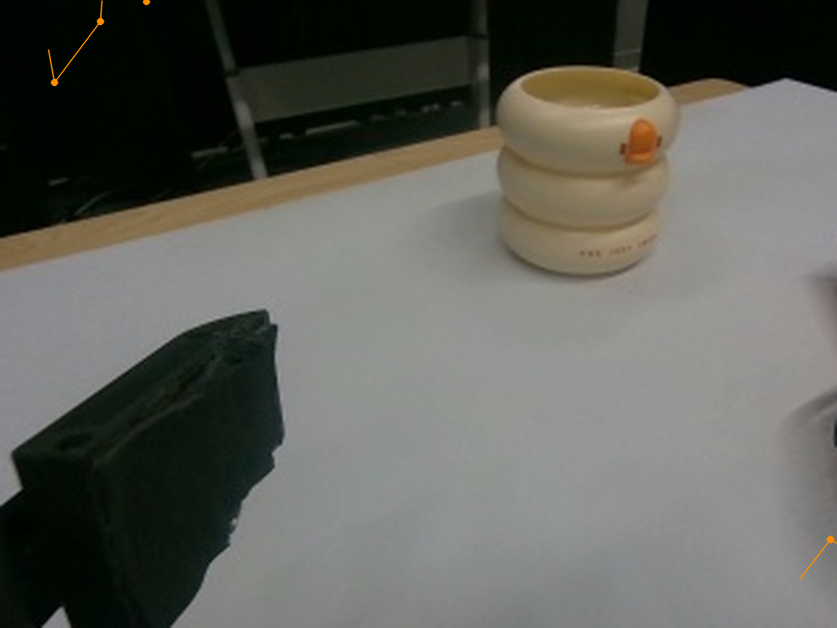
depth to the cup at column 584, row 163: 11.5 inches
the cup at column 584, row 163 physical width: 3.8 inches
